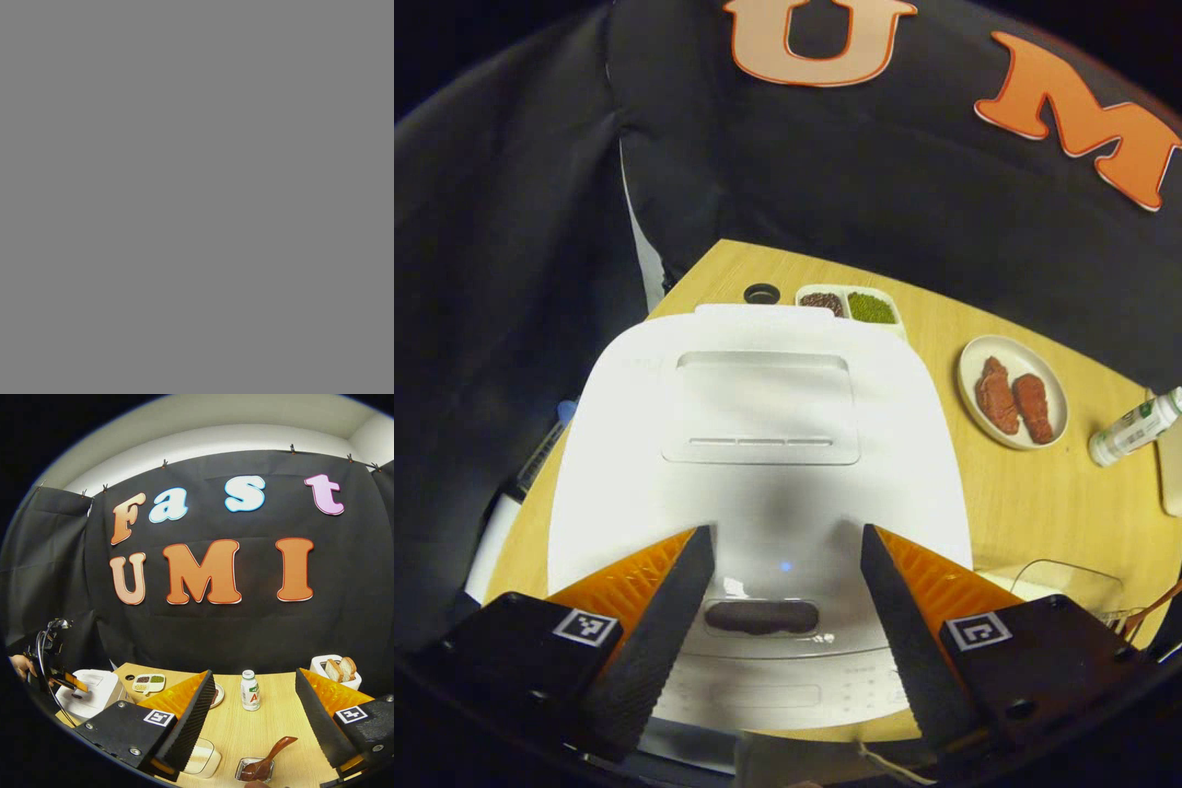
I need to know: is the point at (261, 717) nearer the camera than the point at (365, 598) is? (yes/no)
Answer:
yes
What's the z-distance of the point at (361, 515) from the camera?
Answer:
501 mm from the camera.
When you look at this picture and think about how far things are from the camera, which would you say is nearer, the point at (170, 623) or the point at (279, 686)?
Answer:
Looks like the point at (279, 686).
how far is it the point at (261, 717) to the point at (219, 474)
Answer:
approx 1206 mm
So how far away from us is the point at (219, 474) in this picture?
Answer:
Somewhere near 729 mm.
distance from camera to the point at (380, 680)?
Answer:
Maybe 408 mm.
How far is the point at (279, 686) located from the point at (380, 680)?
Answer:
Looks like 634 mm.
